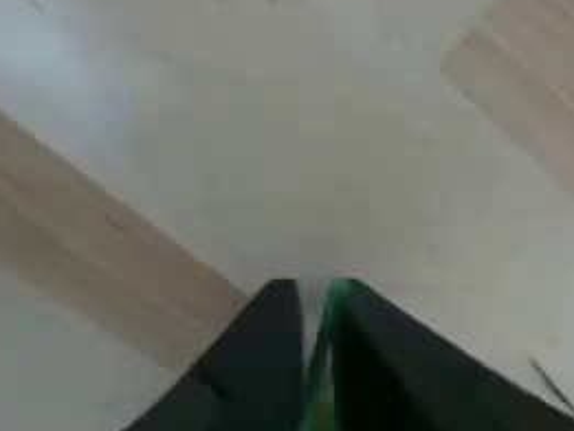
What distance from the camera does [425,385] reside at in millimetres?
72

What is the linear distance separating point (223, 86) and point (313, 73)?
0.013 meters

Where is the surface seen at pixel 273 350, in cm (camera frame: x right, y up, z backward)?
(-0.2, -1.5, -8.0)

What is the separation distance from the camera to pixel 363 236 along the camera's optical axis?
11.0 cm

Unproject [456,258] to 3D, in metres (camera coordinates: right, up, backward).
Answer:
(0.026, -0.007, -0.112)

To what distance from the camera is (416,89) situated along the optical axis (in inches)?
4.06

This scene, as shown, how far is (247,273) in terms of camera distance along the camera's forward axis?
11.0 cm

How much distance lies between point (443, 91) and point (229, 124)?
0.031m

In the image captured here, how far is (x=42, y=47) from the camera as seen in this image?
9.7cm

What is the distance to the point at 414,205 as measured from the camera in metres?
0.109

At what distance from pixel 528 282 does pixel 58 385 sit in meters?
0.076

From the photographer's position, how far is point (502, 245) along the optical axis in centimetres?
11.2

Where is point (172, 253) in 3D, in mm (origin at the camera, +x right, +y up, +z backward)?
(-17, -6, -108)

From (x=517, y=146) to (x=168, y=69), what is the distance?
2.06 inches

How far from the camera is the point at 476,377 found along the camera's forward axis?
0.075m

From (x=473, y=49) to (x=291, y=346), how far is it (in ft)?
0.166

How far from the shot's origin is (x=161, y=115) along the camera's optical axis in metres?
0.101
